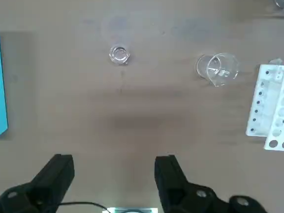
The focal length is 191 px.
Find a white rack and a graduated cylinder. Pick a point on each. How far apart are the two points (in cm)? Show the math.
White rack: pixel (266, 114), depth ≈ 55.1 cm
Graduated cylinder: pixel (217, 69), depth ≈ 55.1 cm
Gap in the image plane ≈ 19.4 cm
Depth gap = 55.1 - 55.1 = 0.0 cm
Total distance = √(gap in the image plane² + depth gap²) = √(19.4² + 0.0²) = 19.4 cm
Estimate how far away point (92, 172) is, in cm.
64.9
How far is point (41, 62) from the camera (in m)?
0.566
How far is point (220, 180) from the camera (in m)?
0.639
